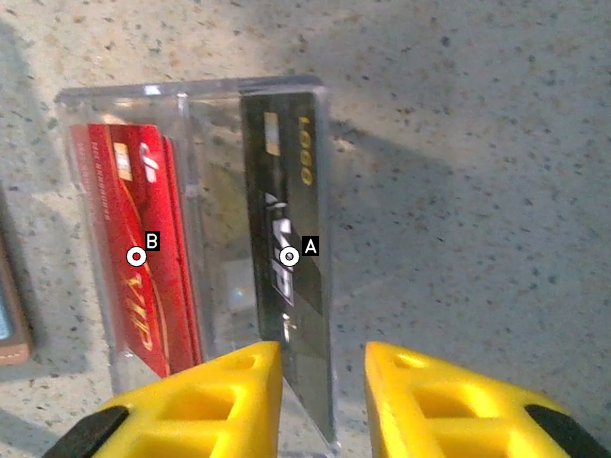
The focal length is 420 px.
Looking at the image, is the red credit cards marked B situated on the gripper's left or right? left
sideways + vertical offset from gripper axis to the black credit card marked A left 0.009 m, up 0.011 m
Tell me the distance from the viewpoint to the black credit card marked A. ~0.112 m
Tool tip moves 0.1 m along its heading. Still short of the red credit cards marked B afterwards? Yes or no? no
